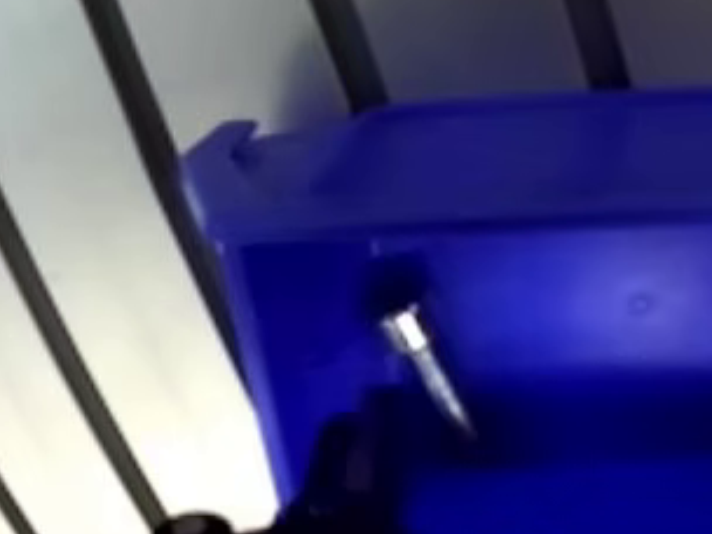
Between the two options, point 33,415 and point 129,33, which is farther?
point 33,415

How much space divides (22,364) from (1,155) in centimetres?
5.9

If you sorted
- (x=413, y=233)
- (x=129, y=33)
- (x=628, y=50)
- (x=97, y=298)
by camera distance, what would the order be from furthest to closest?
(x=97, y=298), (x=129, y=33), (x=628, y=50), (x=413, y=233)

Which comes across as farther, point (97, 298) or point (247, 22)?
point (97, 298)

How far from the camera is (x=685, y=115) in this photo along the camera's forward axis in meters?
0.16

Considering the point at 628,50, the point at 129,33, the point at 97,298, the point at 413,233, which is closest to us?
the point at 413,233

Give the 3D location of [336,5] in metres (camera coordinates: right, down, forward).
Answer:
(-0.005, -0.056, 0.187)

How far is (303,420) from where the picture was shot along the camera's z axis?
0.596 ft

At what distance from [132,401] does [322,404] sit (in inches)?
2.69

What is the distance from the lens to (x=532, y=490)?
20.8 centimetres

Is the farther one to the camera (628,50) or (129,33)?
(129,33)

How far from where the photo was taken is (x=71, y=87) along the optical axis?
7.87 inches

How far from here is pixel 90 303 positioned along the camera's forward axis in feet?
0.73

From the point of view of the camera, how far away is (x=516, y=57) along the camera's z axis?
181 mm

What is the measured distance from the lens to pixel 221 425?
0.23 metres

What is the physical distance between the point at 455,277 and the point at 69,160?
0.10 metres

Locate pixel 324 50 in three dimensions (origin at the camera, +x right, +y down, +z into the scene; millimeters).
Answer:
(-7, -46, 188)

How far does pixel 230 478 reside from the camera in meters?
0.24

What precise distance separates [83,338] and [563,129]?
0.443ft

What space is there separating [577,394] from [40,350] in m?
0.14

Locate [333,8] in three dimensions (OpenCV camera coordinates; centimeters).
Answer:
(-0.5, -5.5, 18.8)

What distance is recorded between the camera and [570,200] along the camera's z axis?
0.12m

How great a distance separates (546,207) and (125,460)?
0.17 meters
